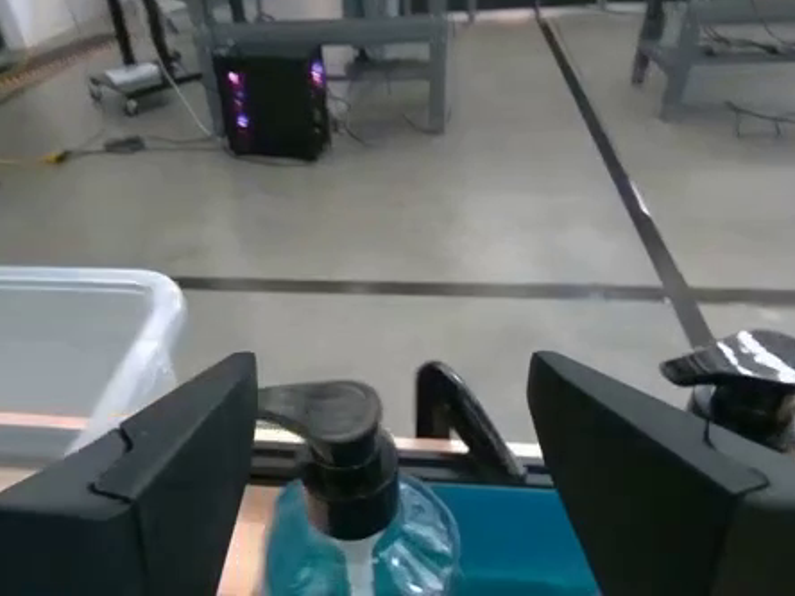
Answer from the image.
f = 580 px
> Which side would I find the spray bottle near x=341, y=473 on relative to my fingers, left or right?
left
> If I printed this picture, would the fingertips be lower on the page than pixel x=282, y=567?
no
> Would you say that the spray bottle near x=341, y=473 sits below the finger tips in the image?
yes
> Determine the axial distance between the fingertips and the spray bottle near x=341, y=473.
0.034 meters
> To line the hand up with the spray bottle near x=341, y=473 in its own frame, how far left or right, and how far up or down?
0.013 meters to the left and 0.051 meters down
